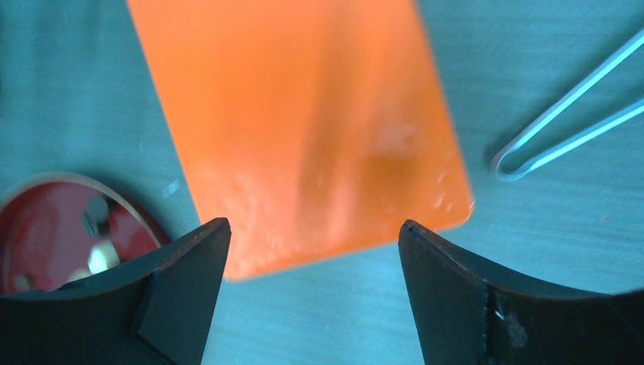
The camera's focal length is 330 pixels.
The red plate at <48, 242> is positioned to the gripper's left.
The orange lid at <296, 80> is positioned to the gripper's left.
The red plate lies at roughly 40 centimetres from the camera.
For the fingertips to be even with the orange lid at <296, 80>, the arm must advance 12 centimetres.
